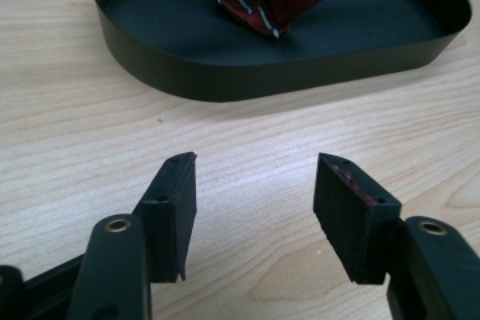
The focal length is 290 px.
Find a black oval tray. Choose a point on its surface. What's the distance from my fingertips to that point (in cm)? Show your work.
Where the fingertips would meet: at (252, 179), depth ≈ 11.4 cm
Black oval tray: at (179, 44), depth ≈ 19.8 cm
Forward = object depth - fingertip depth = 19.8 - 11.4 = 8.4 cm
Right of the fingertips ≈ -4.3 cm
Down from the fingertips ≈ -8.7 cm
Straight-line distance = sqrt(forward^2 + right^2 + down^2) = sqrt(8.4^2 + (-4.3)^2 + (-8.7)^2) = 12.8 cm
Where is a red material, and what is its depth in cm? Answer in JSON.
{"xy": [266, 15], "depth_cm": 22.3}
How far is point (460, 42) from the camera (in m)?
0.261
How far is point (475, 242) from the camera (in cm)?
15.8
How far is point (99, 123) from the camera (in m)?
0.161
